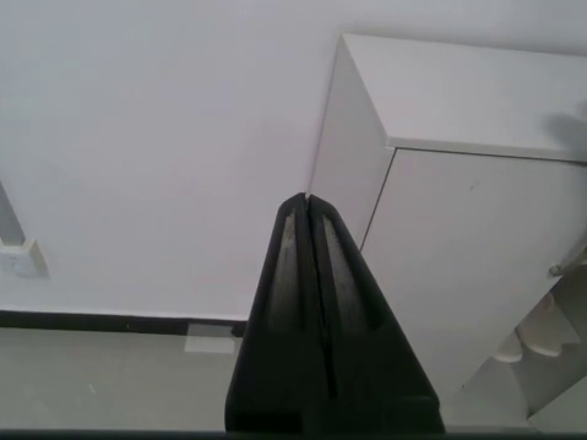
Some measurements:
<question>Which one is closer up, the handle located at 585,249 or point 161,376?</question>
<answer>the handle located at 585,249</answer>
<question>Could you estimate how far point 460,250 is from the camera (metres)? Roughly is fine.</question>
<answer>0.48 metres</answer>
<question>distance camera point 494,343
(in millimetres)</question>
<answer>641 millimetres</answer>
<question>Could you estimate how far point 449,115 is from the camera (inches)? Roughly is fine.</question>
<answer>16 inches</answer>
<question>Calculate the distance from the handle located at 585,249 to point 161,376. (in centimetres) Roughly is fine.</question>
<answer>93 centimetres</answer>
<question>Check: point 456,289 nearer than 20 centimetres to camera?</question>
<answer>no</answer>
